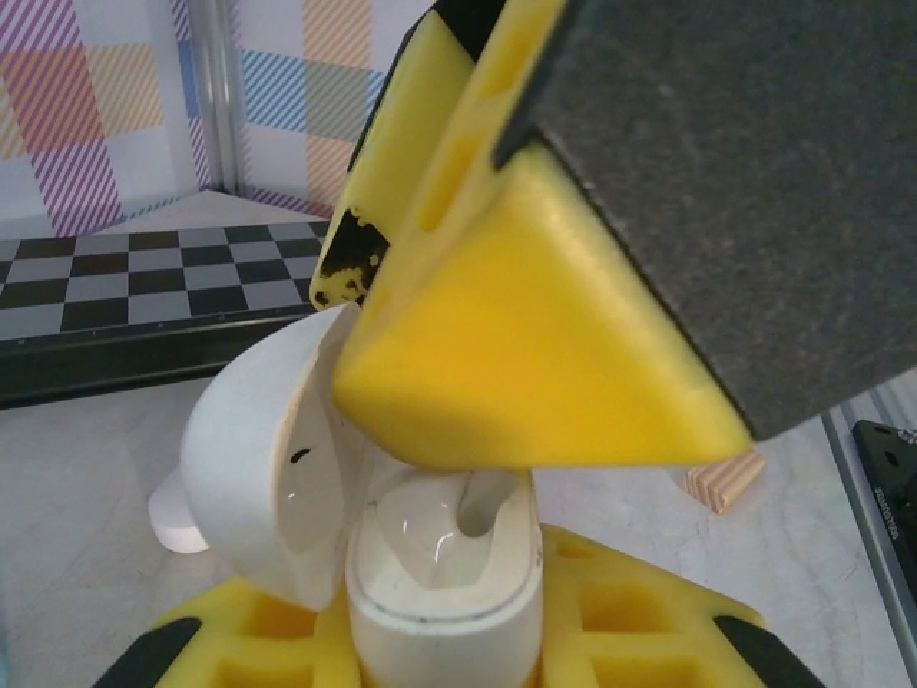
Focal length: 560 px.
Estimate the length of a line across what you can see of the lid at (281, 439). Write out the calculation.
Real size ≈ 3.2 cm
Edge pixels: (241, 575), (320, 311)
Size in pixels = √((320 - 241)² + (575 - 311)²) = 276 px
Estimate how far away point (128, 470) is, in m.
0.327
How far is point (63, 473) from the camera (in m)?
0.319
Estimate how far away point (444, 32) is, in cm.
10.5
